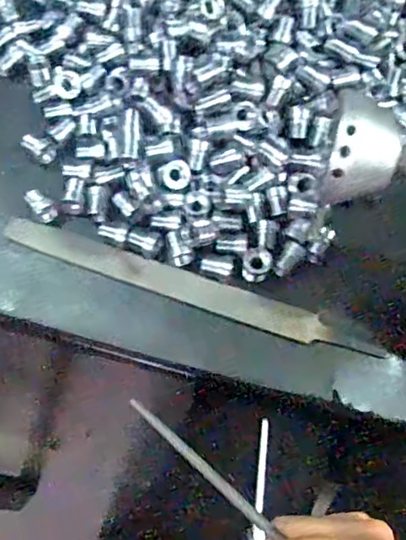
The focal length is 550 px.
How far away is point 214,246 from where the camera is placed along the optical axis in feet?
1.384

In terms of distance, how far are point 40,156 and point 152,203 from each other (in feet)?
0.359

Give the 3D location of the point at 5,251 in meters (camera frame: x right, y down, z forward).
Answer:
(-0.158, -0.015, 0.434)

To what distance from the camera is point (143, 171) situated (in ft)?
1.428

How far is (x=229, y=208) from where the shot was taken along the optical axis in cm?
43.2

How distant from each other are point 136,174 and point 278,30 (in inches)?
6.88

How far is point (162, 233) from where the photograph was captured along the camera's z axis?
42.4 centimetres

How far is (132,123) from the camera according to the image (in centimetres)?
44.8

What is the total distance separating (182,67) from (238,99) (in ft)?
0.177

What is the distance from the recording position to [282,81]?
0.440 m

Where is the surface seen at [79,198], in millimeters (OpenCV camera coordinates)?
(-97, -56, 434)

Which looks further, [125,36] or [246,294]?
[125,36]

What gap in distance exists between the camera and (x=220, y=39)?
45.9 centimetres

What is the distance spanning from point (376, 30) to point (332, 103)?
0.073 m

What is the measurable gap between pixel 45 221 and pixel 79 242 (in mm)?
33

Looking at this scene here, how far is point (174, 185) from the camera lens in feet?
1.406

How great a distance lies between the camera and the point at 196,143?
0.432m

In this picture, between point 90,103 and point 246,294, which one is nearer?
point 246,294

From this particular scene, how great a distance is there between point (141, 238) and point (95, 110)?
4.87 inches

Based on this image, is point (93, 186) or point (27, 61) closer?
point (93, 186)

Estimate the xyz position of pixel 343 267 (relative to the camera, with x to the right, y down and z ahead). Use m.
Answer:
(0.104, -0.002, 0.420)
